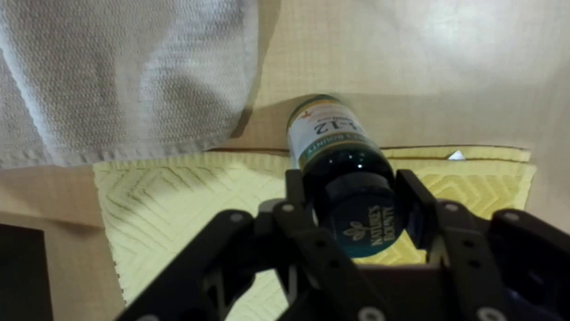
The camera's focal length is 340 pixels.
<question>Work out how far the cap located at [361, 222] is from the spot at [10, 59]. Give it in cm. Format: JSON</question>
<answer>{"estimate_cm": 23.5}</answer>
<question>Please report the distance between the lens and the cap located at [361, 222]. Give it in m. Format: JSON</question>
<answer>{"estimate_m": 0.149}</answer>
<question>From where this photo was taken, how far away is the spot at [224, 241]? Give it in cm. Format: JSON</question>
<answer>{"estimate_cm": 10.4}</answer>
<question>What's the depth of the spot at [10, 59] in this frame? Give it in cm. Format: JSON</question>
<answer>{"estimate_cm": 21.6}</answer>
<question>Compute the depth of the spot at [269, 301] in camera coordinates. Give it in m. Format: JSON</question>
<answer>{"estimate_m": 0.303}</answer>
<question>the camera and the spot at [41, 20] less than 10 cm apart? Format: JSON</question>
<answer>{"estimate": false}</answer>
